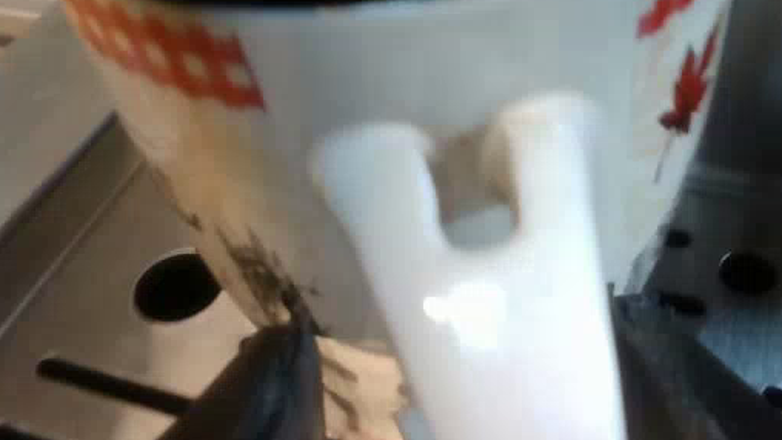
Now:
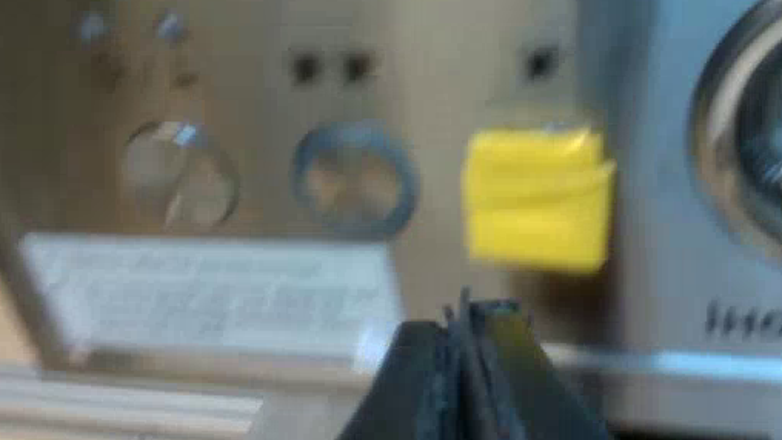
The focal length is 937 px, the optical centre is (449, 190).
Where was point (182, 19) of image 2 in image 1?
out of view
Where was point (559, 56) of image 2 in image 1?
out of view
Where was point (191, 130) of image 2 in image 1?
out of view
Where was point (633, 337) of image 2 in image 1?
out of view
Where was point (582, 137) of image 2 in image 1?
out of view
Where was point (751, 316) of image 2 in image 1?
out of view
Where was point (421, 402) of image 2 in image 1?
on the gripper
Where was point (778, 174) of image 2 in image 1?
out of view
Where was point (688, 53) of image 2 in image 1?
out of view
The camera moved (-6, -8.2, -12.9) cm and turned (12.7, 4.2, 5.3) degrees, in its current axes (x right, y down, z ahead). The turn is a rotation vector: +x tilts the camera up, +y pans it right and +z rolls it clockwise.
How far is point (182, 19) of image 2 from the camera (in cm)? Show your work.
In image 1: out of view, so can't triangulate
Estimated depth ≈ 13.4 cm
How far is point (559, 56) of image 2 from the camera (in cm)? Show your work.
In image 1: out of view, so can't triangulate
Estimated depth ≈ 12.4 cm
